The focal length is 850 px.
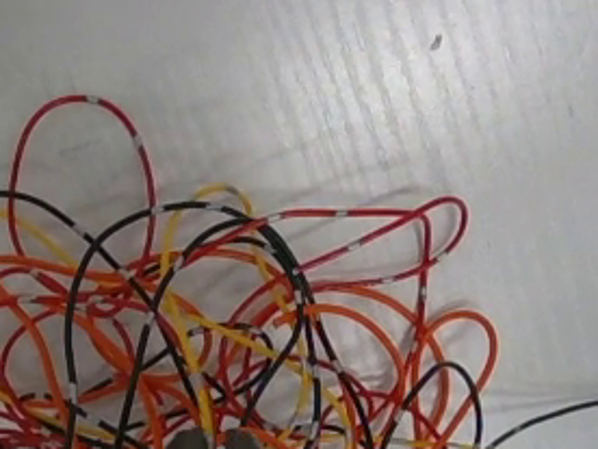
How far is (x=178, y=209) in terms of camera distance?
0.655 ft

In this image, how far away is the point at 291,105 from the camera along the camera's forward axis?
199 mm

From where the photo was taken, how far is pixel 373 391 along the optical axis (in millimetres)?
212

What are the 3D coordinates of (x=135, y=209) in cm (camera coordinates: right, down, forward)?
(-3.9, -0.3, 19.9)

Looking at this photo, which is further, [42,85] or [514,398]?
[514,398]

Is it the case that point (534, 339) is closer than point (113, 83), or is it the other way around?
point (113, 83)

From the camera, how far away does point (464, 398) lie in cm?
21.5

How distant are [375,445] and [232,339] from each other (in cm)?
4.7

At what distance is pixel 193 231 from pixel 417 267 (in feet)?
0.178

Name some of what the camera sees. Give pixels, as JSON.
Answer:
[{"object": "cables", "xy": [152, 339]}]

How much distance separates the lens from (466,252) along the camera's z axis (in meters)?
0.209

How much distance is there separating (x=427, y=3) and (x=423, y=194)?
42 mm

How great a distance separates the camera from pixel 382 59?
0.200 m

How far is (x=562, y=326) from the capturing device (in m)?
0.215

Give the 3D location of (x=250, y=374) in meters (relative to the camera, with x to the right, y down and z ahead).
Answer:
(-0.013, 0.037, 0.206)

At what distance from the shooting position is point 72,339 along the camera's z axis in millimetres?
201

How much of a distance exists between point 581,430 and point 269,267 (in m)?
0.092
